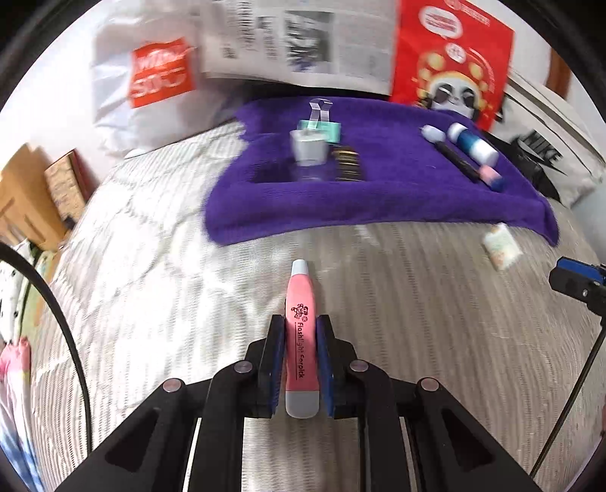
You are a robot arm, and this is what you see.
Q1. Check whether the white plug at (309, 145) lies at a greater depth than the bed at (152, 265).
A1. yes

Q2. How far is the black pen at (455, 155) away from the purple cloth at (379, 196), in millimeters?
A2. approx. 181 mm

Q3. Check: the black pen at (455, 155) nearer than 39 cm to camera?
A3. yes

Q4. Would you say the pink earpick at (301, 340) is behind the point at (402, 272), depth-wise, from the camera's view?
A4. no

